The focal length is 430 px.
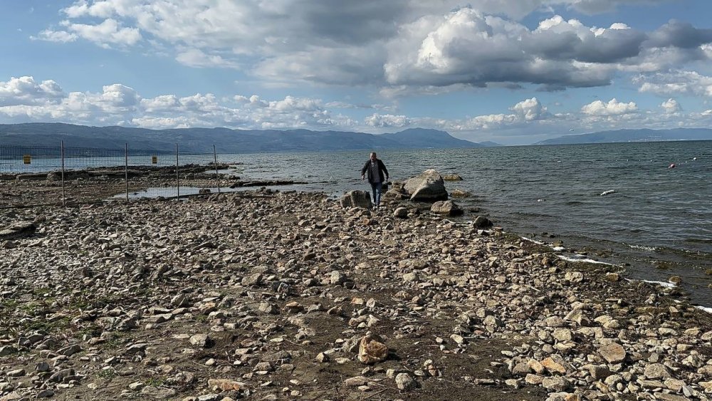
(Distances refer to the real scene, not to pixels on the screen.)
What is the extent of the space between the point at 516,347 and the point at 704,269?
913cm

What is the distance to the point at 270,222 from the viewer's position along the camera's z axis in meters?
18.7

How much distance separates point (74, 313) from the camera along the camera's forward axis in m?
7.87

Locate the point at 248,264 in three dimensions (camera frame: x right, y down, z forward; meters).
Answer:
(-2.88, 1.71, 11.37)

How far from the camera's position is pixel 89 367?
5793mm

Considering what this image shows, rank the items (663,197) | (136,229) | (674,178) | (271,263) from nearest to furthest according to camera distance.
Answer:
1. (271,263)
2. (136,229)
3. (663,197)
4. (674,178)

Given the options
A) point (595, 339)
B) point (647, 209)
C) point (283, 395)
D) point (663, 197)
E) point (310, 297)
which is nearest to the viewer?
point (283, 395)

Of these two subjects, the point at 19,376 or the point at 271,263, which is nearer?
the point at 19,376

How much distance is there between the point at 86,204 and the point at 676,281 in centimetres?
2758

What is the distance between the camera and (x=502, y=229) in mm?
18000

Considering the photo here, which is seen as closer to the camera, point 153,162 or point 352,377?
point 352,377

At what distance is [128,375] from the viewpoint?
5621mm

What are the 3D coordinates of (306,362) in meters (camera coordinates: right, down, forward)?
(-0.69, 2.27, 5.95)

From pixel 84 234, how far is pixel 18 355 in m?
10.0

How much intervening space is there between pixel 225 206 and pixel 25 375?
19313mm

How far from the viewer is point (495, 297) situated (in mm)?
9070

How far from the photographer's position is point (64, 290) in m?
9.28

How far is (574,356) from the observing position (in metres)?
6.32

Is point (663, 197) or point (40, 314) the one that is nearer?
point (40, 314)

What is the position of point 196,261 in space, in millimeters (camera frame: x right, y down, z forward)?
(-4264, 1633, 11359)

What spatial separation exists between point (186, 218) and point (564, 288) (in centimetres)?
1616

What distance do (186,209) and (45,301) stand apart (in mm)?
14910

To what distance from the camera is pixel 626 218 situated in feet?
65.5
